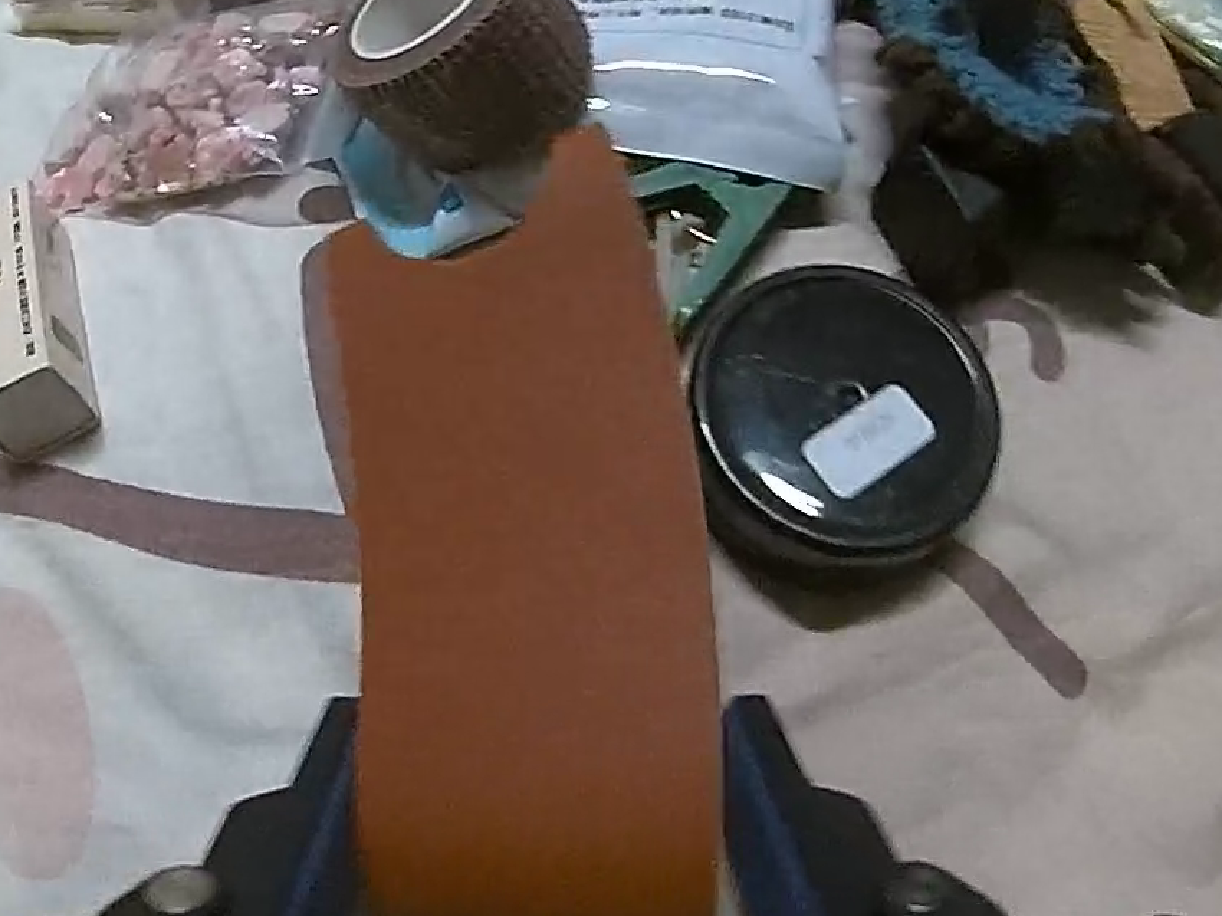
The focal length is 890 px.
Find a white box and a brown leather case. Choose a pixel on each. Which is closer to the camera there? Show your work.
White box: at (25, 365), depth ≈ 12.2 cm
Brown leather case: at (535, 722), depth ≈ 9.9 cm
Comparison: 9.9 < 12.2
Closer to the camera: brown leather case
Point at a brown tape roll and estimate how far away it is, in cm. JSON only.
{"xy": [463, 53], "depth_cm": 12.3}
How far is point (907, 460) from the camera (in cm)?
11.6
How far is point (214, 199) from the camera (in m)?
0.158
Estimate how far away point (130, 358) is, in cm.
14.4
